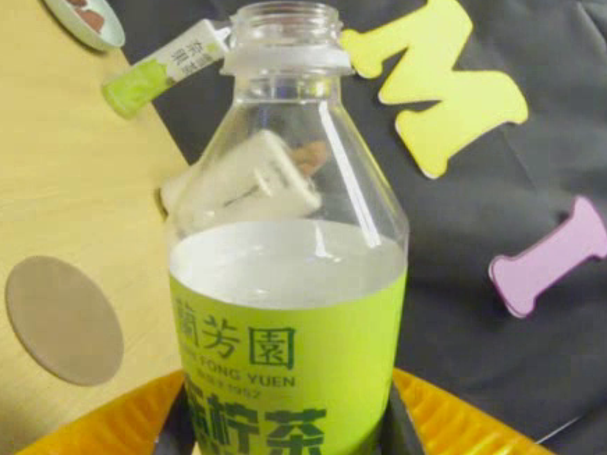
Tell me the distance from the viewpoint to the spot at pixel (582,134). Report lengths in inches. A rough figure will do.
31 in
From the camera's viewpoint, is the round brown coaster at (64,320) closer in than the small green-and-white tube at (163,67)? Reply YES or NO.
YES
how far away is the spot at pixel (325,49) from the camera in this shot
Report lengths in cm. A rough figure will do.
10 cm
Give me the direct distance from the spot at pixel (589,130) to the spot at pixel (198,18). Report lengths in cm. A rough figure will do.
84 cm
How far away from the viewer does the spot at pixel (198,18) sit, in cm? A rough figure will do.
74 cm
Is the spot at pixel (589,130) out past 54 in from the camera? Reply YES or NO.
NO
